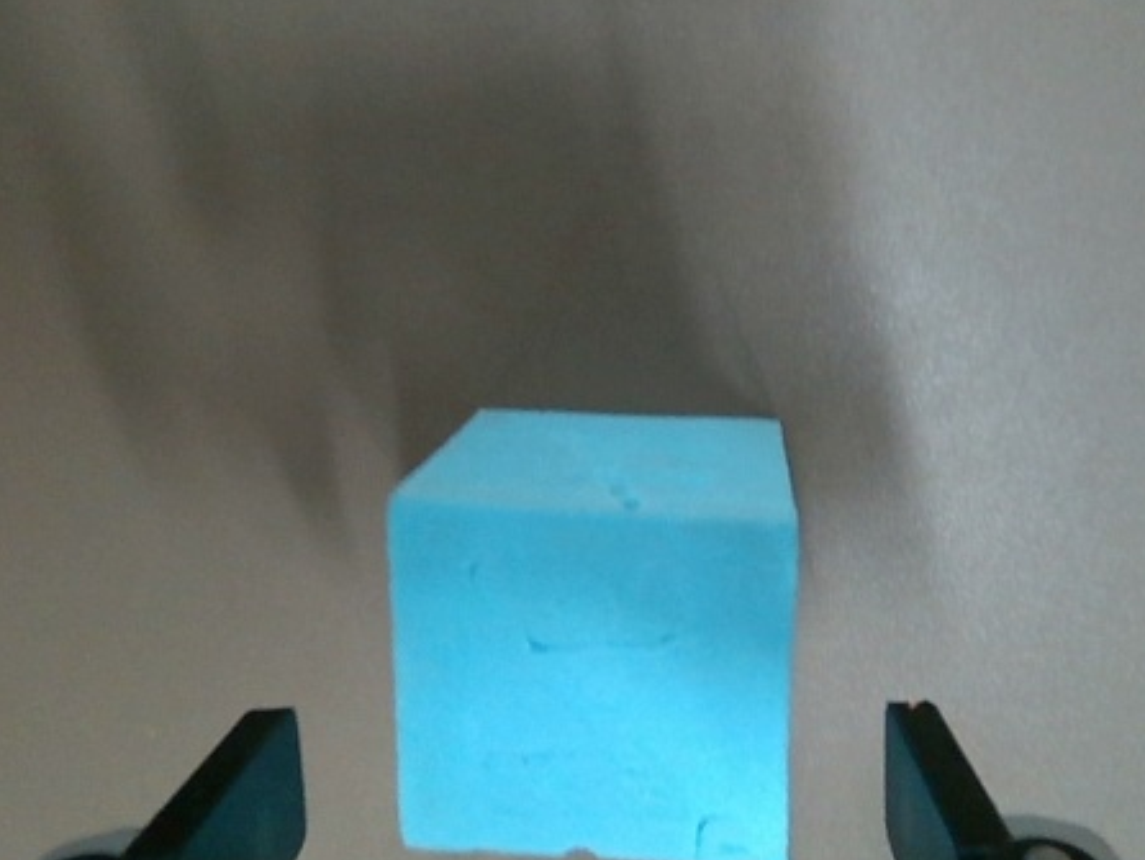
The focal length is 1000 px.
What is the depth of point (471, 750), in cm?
14.9
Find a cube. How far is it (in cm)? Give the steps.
Position in the image: (594, 566)
Opposite edges: (395, 631), (792, 645)
Span in pixels = sqrt((792 - 395)^2 + (645 - 631)^2) = 397 px
Actual span: about 5.9 cm
Distance from the camera = focal length * actual span / span in pixels = 1000 * 5.9 / 397 = 14.9 cm
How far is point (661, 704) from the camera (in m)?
0.15
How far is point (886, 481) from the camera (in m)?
0.20
